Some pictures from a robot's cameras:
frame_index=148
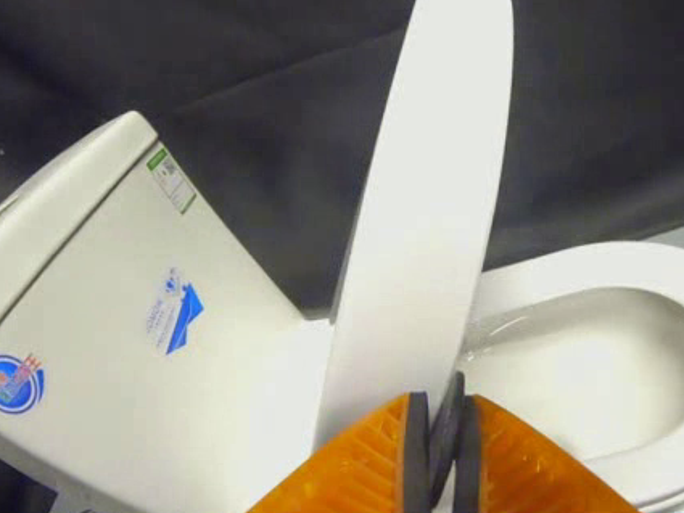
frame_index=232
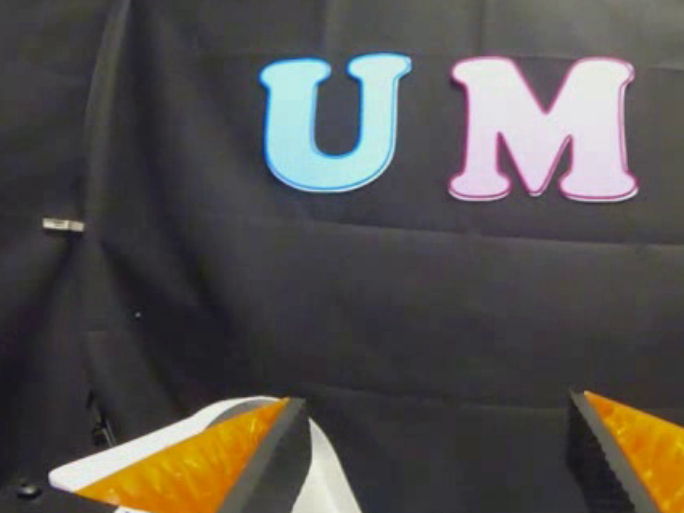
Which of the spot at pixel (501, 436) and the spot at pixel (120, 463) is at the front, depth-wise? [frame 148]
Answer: spot at pixel (501, 436)
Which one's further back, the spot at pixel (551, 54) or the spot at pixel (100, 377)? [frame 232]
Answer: spot at pixel (100, 377)
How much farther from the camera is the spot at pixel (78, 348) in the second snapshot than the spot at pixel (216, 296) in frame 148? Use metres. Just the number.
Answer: 0.778
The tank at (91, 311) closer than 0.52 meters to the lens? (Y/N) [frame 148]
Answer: Y
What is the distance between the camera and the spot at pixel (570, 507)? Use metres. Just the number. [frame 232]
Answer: 0.889
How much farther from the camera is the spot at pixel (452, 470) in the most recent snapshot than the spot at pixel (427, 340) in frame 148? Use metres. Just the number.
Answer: 0.819
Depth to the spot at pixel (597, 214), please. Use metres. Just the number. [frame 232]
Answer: 0.848
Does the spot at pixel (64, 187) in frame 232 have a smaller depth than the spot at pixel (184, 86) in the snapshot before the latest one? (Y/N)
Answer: N
